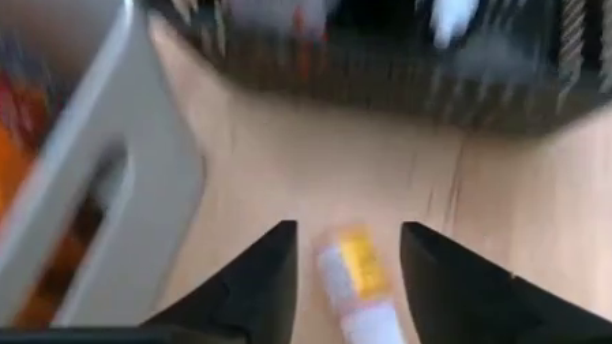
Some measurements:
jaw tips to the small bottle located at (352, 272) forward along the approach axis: 3.2 centimeters.
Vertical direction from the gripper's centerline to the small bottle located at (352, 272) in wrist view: Down.
